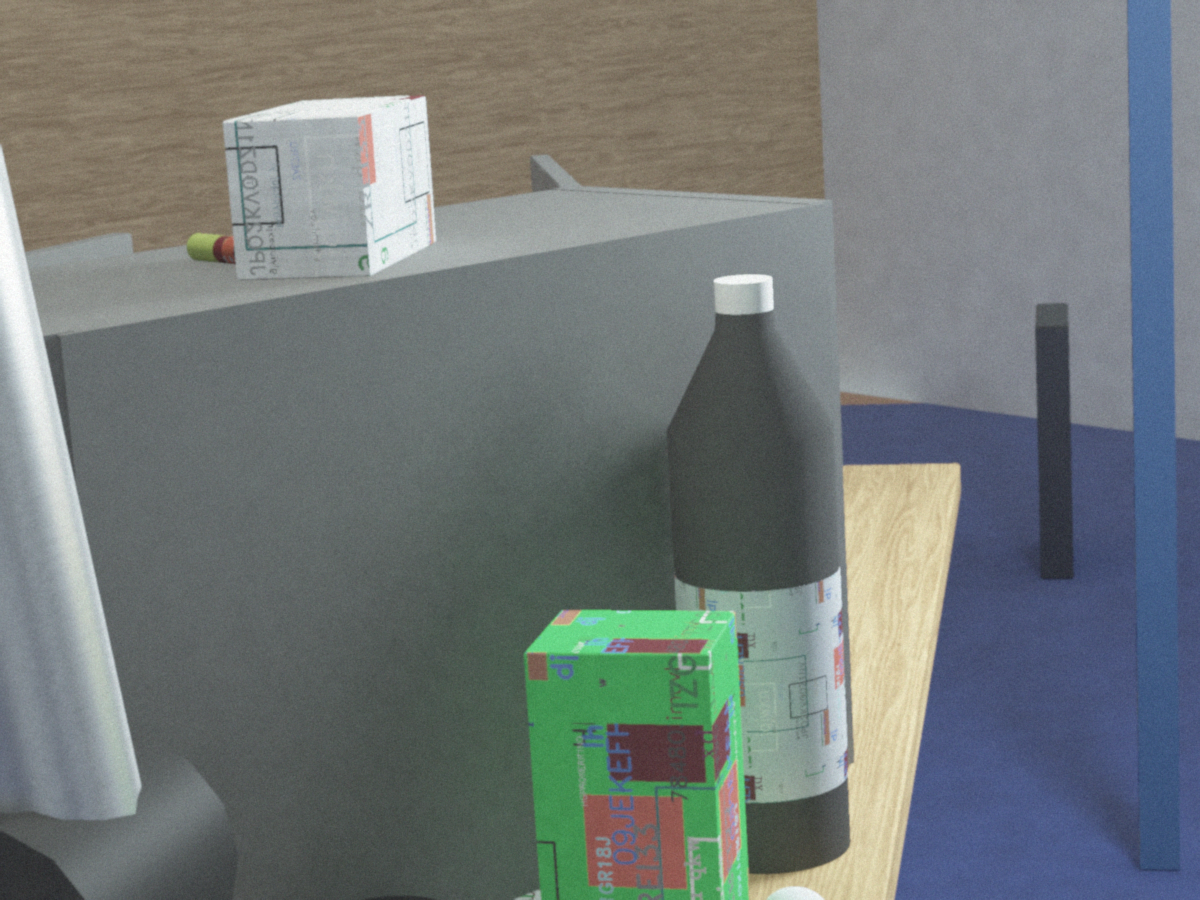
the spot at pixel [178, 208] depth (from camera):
461 cm
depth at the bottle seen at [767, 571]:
125 cm
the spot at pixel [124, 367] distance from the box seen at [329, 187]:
16 cm
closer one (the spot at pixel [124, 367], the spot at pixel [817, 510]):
the spot at pixel [124, 367]
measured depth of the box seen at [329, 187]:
118 cm
